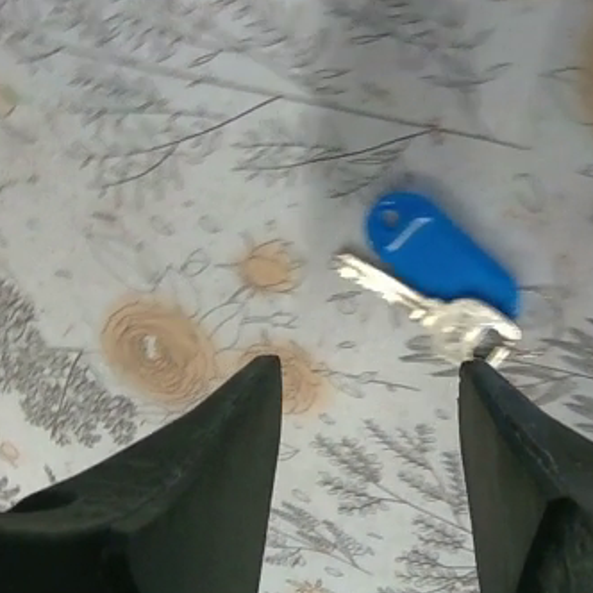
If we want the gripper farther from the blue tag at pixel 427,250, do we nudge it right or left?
left
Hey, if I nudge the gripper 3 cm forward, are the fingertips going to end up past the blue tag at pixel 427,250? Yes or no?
no
